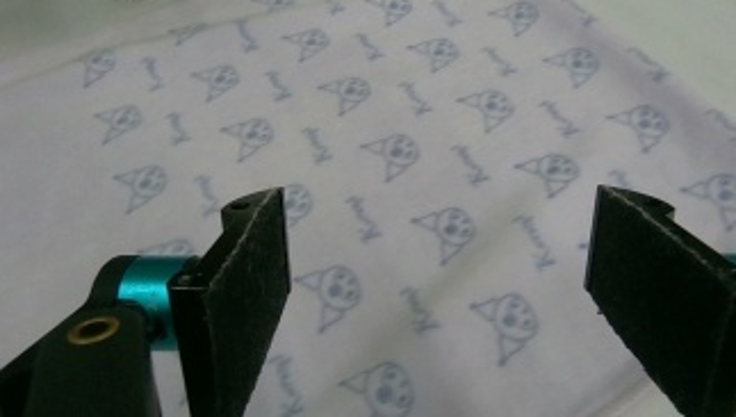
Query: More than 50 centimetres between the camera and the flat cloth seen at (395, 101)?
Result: no
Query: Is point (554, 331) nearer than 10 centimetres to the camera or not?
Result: no
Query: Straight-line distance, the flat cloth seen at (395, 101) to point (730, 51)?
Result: ~20.1 centimetres
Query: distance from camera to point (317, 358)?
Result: ~20.6 centimetres
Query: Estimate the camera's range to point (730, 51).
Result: ~28.2 centimetres
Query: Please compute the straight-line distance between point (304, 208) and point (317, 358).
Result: ~7.4 centimetres
